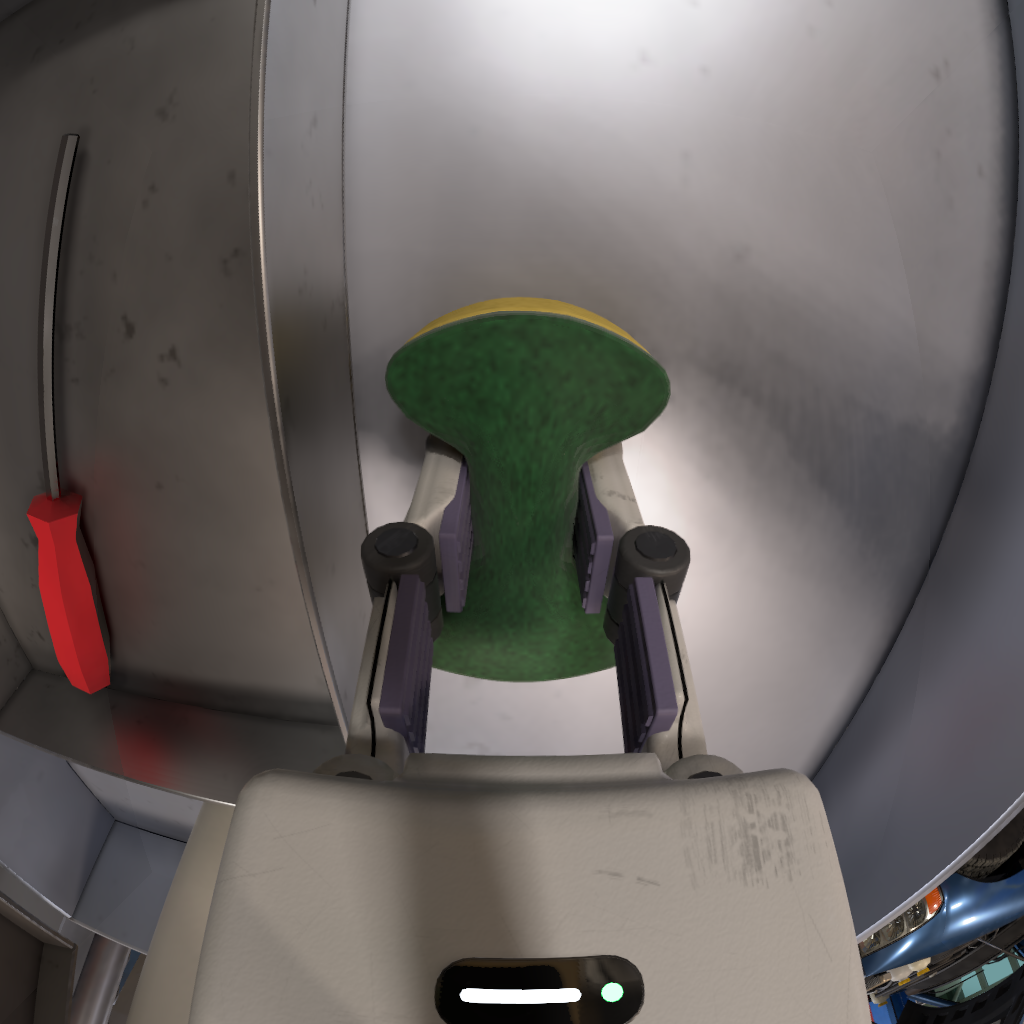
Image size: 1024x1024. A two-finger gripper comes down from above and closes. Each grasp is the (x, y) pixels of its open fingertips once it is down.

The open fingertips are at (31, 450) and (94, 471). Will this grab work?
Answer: Yes

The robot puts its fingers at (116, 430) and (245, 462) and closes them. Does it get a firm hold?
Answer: No

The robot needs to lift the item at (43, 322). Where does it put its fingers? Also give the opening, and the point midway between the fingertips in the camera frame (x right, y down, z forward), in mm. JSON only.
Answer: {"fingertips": [[35, 449], [88, 464]], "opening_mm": 28, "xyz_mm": [-157, -19, 138]}

